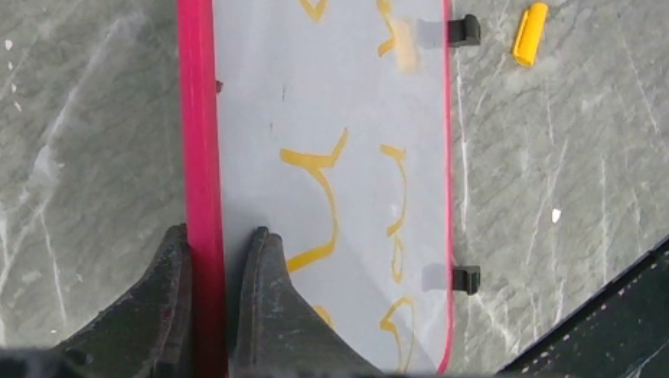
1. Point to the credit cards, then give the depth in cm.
Can't see any credit cards
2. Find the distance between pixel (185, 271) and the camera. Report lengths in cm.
11.0 cm
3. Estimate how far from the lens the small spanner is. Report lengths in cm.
Not in frame
